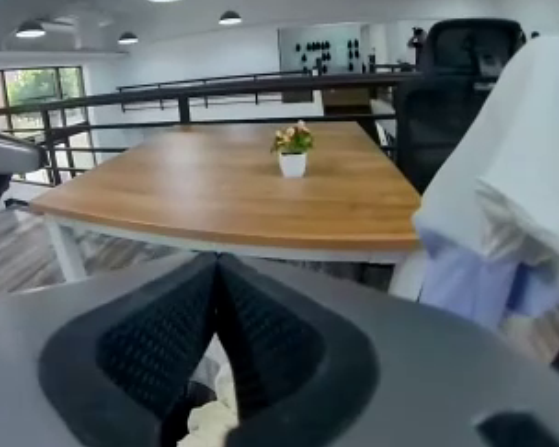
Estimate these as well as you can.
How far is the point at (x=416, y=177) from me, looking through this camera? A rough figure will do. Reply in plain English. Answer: The point at (x=416, y=177) is at a depth of 1.0 metres.
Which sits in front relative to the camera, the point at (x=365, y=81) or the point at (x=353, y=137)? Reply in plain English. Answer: Looking at the point at (x=365, y=81) and the point at (x=353, y=137), the camera sits closer to the point at (x=353, y=137).
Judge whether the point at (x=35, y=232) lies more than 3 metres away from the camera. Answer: No
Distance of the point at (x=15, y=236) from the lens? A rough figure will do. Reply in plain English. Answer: Looking through the camera, the point at (x=15, y=236) is about 1.6 metres away.
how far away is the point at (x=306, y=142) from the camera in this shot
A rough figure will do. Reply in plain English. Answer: The point at (x=306, y=142) is at a depth of 0.7 metres.
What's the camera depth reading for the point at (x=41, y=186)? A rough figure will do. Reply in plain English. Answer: In camera coordinates, the point at (x=41, y=186) has a depth of 2.1 metres.
